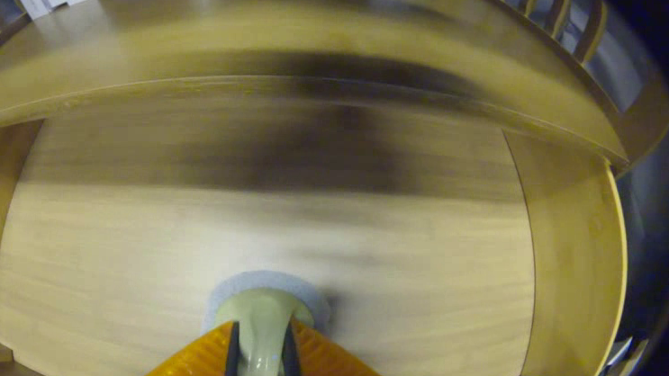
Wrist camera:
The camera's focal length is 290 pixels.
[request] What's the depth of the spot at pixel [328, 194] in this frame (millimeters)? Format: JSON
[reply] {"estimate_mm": 227}
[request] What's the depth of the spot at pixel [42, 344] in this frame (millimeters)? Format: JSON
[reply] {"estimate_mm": 105}
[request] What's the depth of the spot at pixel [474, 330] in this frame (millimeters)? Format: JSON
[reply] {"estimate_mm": 200}
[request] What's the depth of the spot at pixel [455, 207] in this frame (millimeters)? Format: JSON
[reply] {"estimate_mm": 245}
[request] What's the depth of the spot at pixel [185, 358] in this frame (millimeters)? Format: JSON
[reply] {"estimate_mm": 84}
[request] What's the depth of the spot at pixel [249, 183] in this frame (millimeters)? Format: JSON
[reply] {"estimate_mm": 218}
